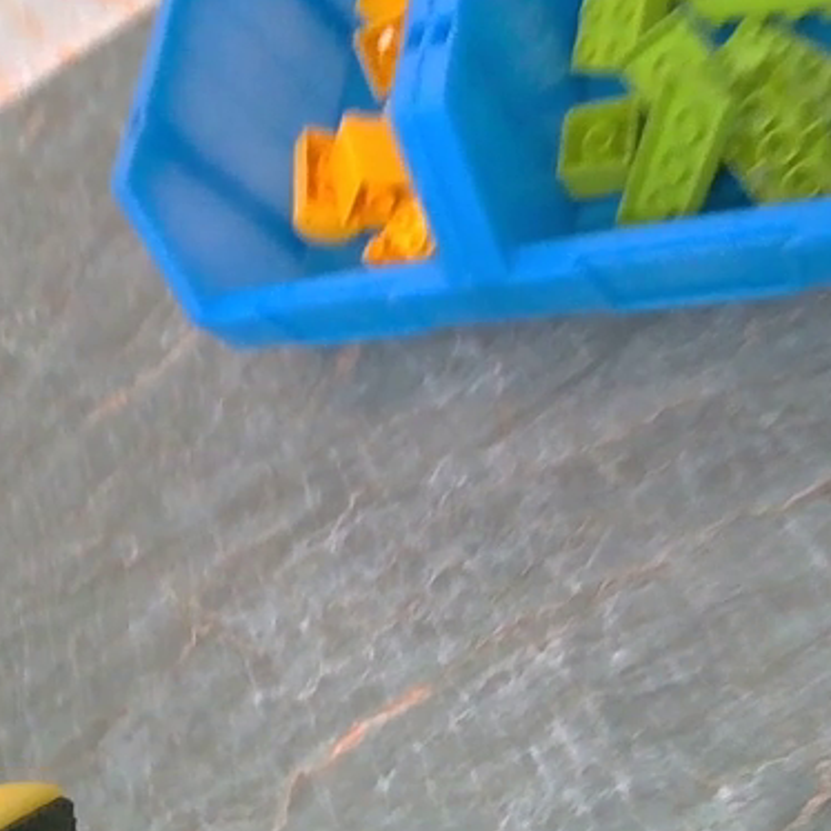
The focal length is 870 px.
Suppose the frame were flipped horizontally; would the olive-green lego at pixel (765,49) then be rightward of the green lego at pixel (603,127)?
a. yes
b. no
b
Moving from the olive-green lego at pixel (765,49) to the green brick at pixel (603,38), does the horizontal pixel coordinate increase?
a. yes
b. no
b
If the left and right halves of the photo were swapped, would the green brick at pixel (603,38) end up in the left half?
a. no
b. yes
b
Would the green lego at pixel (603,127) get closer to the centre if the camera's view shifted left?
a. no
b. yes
a
